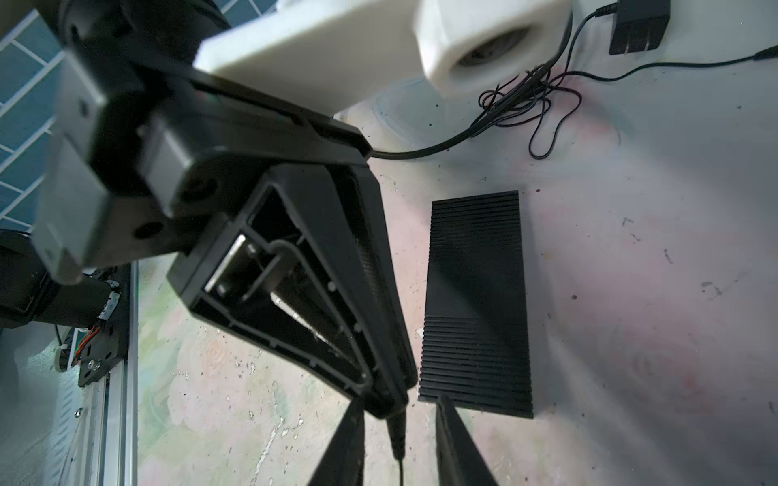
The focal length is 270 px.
Q1. is the ribbed black switch located at (475, 303) right of your jaws? (yes/no)
A1. Yes.

Q2. Does the ribbed black switch located at (475, 303) have to move farther from or closer to the camera to get to the plug located at (397, 433)?
A2. Closer.

Q3. In the image, is the ribbed black switch located at (475, 303) up or down from the plug located at (397, 433)?
A3. Up.

